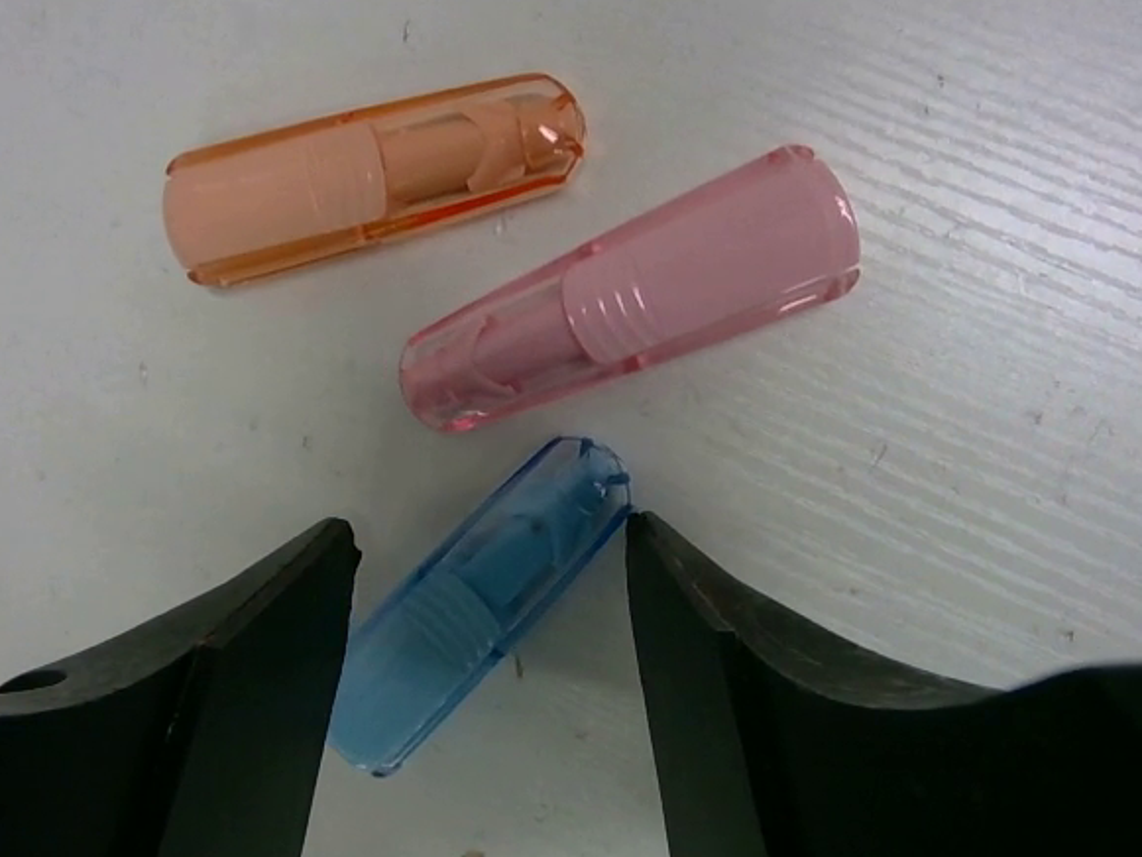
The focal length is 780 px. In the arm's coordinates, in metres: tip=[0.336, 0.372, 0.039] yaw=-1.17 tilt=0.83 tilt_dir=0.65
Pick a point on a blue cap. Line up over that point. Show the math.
Blue cap: pixel (484, 604)
Where the gripper would land: (489, 532)
Gap right in the picture ≈ 0.000 m
Gap up in the picture ≈ -0.014 m
Picture right, in the arm's axes = (cos(yaw), sin(yaw)) = (cos(-1.17), sin(-1.17)) = (0.390, -0.921)
Picture up, in the arm's axes = (-sin(yaw), cos(yaw)) = (0.921, 0.390)
Move = gap right · picture right + gap up · picture up = 0.000 · (0.390, -0.921) + (-0.014) · (0.921, 0.390) = (-0.013, -0.005) m
Target = tip + move = (0.336, 0.372) + (-0.013, -0.005) = (0.323, 0.367) m
Length of the move = √((-0.013)² + (-0.005)²) = 0.014 m
Lined up already (within 0.02 m)? 0.014 < 0.02, so yes
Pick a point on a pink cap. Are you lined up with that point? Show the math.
Pink cap: pixel (631, 315)
Where the gripper would land: (489, 532)
Gap right in the picture ≈ 0.029 m
Gap up in the picture ≈ 0.040 m
Picture right, in the arm's axes = (cos(yaw), sin(yaw)) = (cos(-1.17), sin(-1.17)) = (0.390, -0.921)
Picture up, in the arm's axes = (-sin(yaw), cos(yaw)) = (0.921, 0.390)
Move = gap right · picture right + gap up · picture up = 0.029 · (0.390, -0.921) + 0.040 · (0.921, 0.390) = (0.048, -0.011) m
Target = tip + move = (0.336, 0.372) + (0.048, -0.011) = (0.384, 0.361) m
Length of the move = √(0.048² + (-0.011)²) = 0.049 m
Lined up (within 0.02 m)? 0.049 ≥ 0.02, so no
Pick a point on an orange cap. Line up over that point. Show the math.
Orange cap: pixel (376, 177)
Where the gripper would land: (489, 532)
Gap right in the picture ≈ -0.017 m
Gap up in the picture ≈ 0.067 m
Picture right, in the arm's axes = (cos(yaw), sin(yaw)) = (cos(-1.17), sin(-1.17)) = (0.390, -0.921)
Picture up, in the arm's axes = (-sin(yaw), cos(yaw)) = (0.921, 0.390)
Move = gap right · picture right + gap up · picture up = -0.017 · (0.390, -0.921) + 0.067 · (0.921, 0.390) = (0.055, 0.042) m
Target = tip + move = (0.336, 0.372) + (0.055, 0.042) = (0.391, 0.414) m
Length of the move = √(0.055² + 0.042²) = 0.069 m
Lined up already (within 0.02 m)? 0.069 ≥ 0.02, so no
